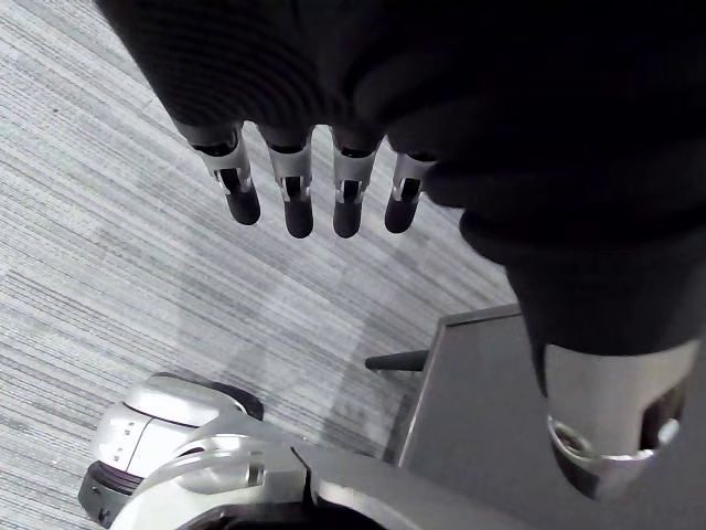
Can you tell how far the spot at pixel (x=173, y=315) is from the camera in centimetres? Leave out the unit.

53.4

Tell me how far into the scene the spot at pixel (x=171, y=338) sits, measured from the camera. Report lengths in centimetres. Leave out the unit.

52.7

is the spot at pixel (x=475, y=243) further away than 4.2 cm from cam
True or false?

True.

